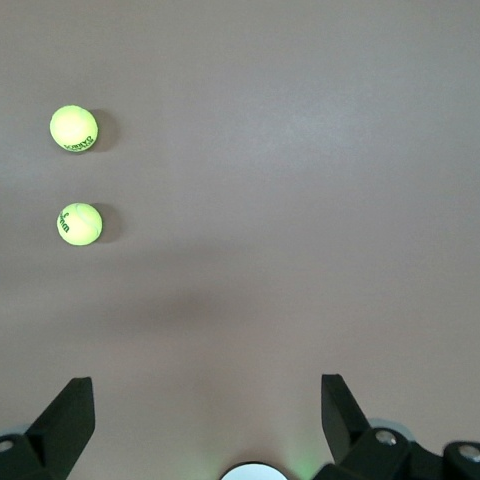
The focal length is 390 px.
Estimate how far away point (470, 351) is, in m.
0.680
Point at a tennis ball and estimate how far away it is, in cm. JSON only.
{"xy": [74, 125], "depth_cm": 56.7}
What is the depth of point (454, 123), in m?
0.619
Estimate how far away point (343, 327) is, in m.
0.676
